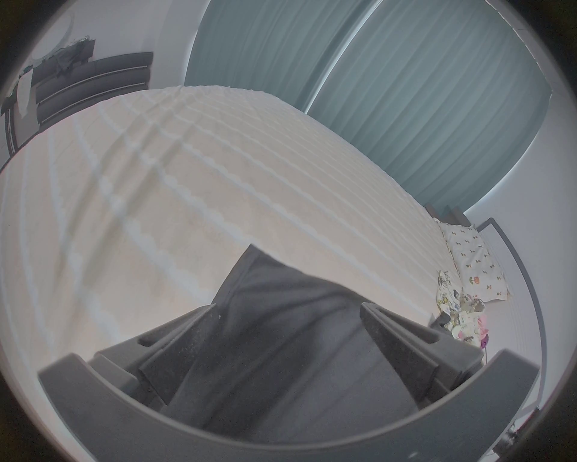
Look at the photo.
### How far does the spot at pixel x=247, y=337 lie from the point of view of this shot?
~4.5 inches.

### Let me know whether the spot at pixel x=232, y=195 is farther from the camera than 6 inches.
Yep.

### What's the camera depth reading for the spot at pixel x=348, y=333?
~6.1 inches.

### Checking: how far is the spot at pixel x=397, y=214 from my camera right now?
~20.0 inches.

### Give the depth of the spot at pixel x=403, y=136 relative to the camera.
~37.7 inches.

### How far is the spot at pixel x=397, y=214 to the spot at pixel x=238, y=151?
~22.1 inches.

